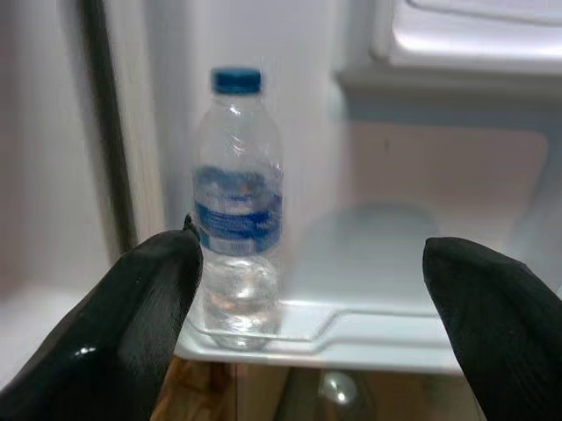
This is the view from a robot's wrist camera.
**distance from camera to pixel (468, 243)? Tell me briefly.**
8.8 cm, roughly.

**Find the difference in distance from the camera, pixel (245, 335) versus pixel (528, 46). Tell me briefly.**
Estimated 9.6 cm.

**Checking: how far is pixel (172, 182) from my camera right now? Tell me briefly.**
Pixel (172, 182) sits about 25.9 cm away.

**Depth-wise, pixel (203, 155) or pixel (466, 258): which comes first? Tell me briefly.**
Pretty sure it's pixel (466, 258).

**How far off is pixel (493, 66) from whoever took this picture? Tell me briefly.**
That's 19.7 cm.

